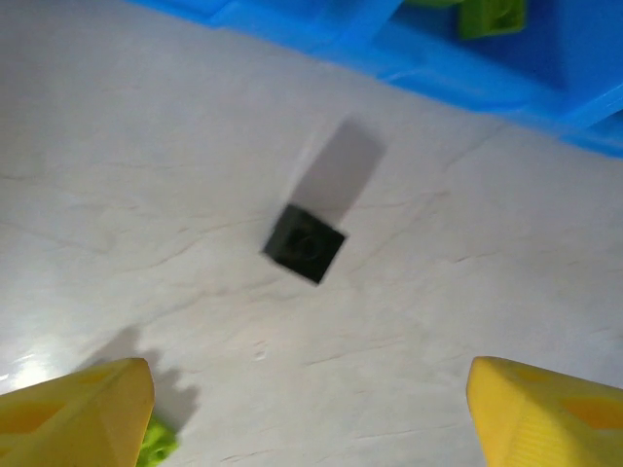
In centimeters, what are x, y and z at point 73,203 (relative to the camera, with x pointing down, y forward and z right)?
(-1.4, 16.9, -10.4)

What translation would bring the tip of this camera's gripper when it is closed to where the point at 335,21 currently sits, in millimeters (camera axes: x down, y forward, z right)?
(-111, 42, 10)

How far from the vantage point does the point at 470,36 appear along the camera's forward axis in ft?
0.71

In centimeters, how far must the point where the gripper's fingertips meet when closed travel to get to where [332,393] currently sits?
18.1

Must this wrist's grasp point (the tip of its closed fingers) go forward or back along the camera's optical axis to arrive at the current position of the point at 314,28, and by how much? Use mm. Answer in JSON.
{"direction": "forward", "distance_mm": 45}

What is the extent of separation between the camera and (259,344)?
22.6 centimetres

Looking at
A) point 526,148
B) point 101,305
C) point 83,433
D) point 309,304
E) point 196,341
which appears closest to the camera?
point 83,433

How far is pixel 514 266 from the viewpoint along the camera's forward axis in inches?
12.13

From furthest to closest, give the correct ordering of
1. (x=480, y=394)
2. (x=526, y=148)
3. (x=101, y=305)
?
1. (x=526, y=148)
2. (x=101, y=305)
3. (x=480, y=394)

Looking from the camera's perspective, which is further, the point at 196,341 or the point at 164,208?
the point at 196,341

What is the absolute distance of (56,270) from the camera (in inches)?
6.78

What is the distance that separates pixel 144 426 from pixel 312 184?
152 mm

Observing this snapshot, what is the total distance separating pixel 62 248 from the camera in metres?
0.17

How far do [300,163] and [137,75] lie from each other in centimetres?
8.9

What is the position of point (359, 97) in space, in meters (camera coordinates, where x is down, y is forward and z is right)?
(-0.078, 0.216, 0.030)

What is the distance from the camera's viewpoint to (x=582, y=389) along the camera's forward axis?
7.1 cm

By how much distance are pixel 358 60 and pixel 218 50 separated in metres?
0.07

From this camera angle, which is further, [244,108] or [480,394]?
[244,108]

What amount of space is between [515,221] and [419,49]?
7.52 inches

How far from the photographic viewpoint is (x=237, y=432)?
0.765 feet

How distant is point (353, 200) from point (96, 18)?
0.503ft

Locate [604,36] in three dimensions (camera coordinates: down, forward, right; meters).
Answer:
(-0.099, 0.189, 0.149)

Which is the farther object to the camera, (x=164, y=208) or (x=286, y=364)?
(x=286, y=364)

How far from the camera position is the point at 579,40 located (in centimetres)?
19.9

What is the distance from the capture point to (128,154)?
17.4cm

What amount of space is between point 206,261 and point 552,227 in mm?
285

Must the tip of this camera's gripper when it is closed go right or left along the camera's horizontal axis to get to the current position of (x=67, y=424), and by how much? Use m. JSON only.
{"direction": "left", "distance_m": 0.040}
